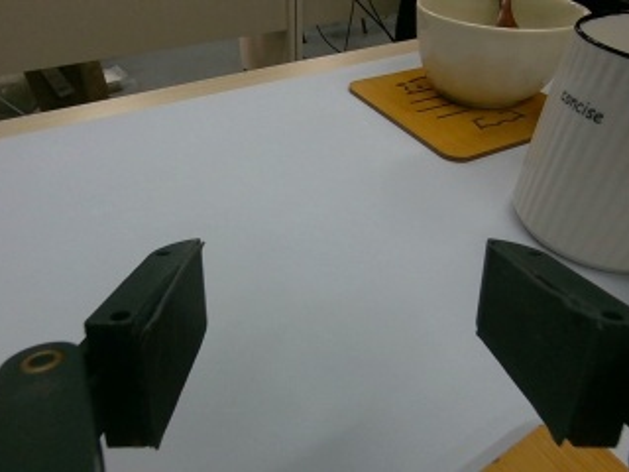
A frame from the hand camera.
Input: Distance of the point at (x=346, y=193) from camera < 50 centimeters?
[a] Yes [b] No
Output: [a] Yes
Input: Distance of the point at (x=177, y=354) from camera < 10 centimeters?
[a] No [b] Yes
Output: [b] Yes
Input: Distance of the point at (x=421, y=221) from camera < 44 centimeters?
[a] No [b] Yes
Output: [b] Yes
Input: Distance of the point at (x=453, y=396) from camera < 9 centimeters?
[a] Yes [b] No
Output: [b] No
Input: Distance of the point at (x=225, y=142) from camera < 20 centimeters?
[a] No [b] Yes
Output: [a] No
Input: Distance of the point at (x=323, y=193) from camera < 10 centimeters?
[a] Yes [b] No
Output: [b] No
